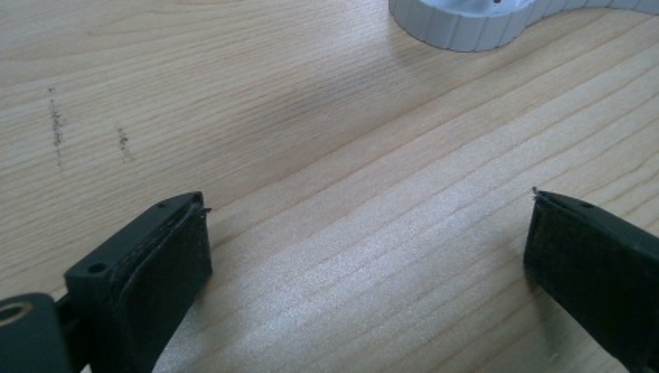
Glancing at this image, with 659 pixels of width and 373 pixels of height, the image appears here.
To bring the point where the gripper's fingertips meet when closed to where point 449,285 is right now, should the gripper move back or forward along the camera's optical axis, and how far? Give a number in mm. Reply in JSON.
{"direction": "back", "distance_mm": 20}

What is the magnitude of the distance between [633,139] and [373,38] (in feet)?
0.33

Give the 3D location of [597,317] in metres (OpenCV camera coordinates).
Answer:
(0.055, 0.027, 0.069)

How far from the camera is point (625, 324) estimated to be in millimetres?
64

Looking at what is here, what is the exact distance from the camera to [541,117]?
0.12 meters

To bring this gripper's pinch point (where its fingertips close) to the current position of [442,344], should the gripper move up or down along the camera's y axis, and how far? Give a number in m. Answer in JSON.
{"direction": "down", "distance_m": 0.033}

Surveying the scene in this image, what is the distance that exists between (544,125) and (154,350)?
13.3 centimetres

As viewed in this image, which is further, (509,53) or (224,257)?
(509,53)

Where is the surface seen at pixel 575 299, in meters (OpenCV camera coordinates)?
(0.054, 0.025, 0.073)

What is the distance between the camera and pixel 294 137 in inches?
4.60

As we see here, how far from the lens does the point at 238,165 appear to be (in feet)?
0.37

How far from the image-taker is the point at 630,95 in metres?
0.12

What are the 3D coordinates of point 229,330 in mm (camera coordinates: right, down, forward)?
(-27, 38, 89)

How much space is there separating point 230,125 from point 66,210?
0.190 ft

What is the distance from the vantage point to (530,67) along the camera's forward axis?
0.13m

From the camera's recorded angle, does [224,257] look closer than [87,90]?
Yes

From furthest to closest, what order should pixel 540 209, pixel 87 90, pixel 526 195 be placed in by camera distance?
pixel 87 90, pixel 526 195, pixel 540 209

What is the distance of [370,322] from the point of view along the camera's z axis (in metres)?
0.09

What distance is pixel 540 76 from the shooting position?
0.421 feet

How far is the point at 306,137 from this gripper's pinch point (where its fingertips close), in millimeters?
30

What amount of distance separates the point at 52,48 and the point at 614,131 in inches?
8.59

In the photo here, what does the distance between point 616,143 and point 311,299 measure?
0.375ft

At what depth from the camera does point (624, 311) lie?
0.06 metres

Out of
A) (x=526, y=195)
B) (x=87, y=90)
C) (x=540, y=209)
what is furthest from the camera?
(x=87, y=90)

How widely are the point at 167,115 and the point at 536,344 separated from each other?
13.5 centimetres

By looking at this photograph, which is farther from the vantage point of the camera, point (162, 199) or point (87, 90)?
point (87, 90)

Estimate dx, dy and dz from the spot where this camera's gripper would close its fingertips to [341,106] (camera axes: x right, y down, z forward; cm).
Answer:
(-0.5, -3.7, 0.9)
